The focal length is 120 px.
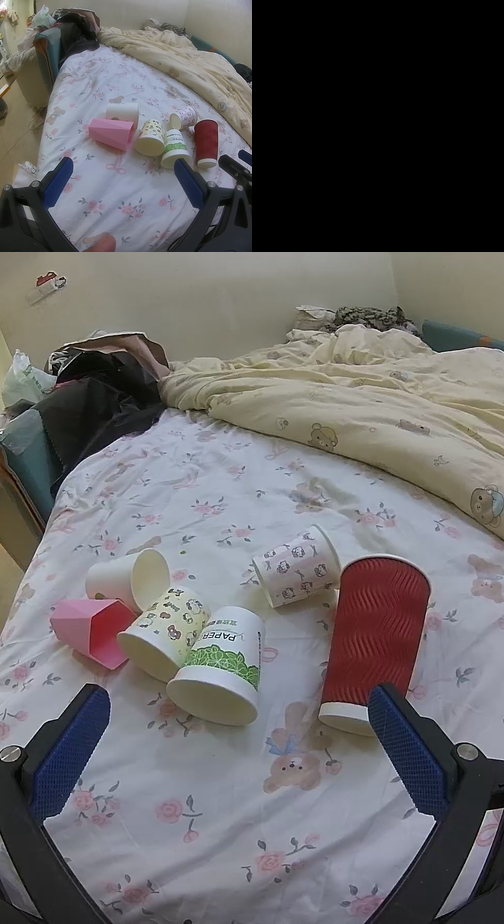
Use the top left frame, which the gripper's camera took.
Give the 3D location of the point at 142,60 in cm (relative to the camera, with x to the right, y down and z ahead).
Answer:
(9.4, -37.0, 60.2)

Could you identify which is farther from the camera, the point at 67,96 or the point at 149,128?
the point at 67,96

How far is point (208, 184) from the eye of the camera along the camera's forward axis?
0.210ft

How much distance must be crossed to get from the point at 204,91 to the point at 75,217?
2.061 feet

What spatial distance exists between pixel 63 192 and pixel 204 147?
1.168ft

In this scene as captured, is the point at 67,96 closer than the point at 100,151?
No

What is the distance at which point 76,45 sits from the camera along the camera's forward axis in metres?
0.69

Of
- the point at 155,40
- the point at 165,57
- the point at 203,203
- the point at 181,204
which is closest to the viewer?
the point at 203,203

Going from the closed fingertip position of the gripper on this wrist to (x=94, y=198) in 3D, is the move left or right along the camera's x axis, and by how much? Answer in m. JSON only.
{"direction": "left", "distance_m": 0.058}

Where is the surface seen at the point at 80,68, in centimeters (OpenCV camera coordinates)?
(-20.4, -26.0, 46.6)

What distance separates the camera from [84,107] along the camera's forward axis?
0.34 meters

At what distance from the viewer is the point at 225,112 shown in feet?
1.29

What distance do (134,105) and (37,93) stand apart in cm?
80.9

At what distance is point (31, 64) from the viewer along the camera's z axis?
18.63 inches

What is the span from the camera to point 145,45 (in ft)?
1.97

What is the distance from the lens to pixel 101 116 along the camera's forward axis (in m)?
0.34

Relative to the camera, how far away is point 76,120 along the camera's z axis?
0.30 meters

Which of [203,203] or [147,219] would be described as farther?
[147,219]

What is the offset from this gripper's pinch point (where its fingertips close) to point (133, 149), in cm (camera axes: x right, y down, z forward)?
(2.2, 2.4, 16.1)

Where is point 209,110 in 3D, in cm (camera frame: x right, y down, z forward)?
(36.0, -6.4, 42.2)

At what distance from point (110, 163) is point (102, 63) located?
1.551 feet

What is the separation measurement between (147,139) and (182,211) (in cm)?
19.1

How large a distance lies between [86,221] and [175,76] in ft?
2.09

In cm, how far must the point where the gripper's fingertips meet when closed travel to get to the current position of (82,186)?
14.1

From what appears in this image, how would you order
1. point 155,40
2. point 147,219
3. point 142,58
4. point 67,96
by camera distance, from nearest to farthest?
point 147,219 < point 67,96 < point 142,58 < point 155,40

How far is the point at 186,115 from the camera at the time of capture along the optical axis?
316 millimetres

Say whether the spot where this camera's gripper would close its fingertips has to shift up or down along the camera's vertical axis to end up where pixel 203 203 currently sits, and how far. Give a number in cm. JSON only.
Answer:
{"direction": "down", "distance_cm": 1.8}
